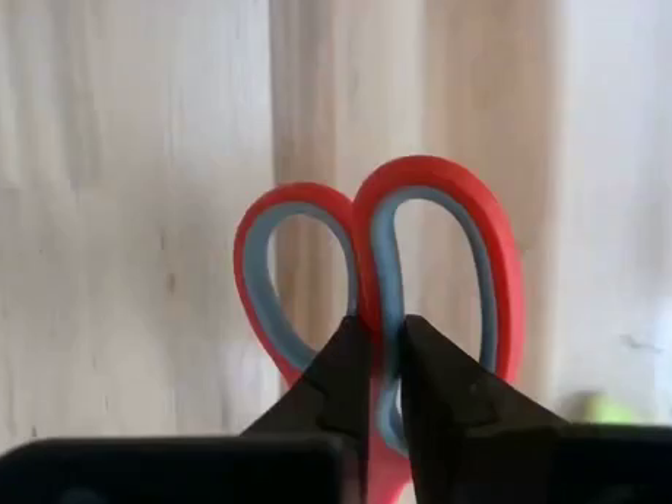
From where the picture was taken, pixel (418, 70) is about 13.8 centimeters away.
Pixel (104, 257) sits 13.3 centimeters from the camera.
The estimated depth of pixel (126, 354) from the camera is 13.7 centimeters.
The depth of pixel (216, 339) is 14.0 centimeters.
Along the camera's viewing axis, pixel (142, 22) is 12.7 centimeters out.
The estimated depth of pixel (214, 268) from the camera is 13.7 centimeters.
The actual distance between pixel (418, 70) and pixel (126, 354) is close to 11.9 centimeters.
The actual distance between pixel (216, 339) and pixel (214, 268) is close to 2.1 centimeters.
